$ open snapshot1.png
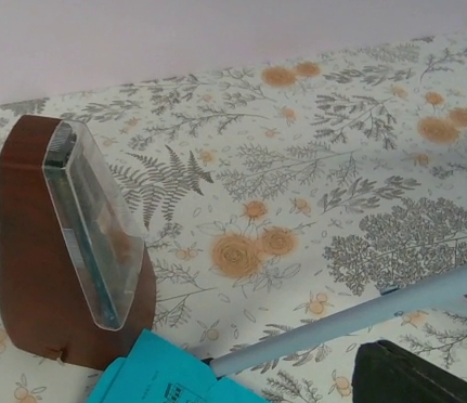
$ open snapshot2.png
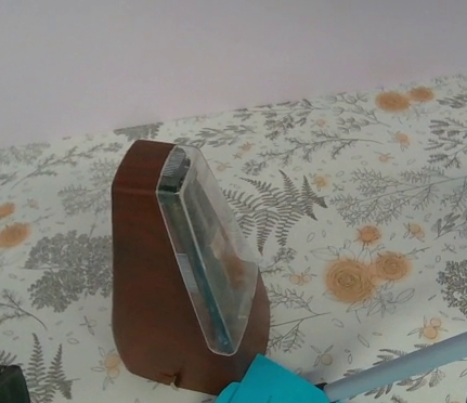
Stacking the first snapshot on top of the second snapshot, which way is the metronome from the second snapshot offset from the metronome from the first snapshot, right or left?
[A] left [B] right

B

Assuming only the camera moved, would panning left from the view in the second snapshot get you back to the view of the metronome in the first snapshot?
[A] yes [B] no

B

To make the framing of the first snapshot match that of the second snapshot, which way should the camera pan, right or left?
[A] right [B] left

B

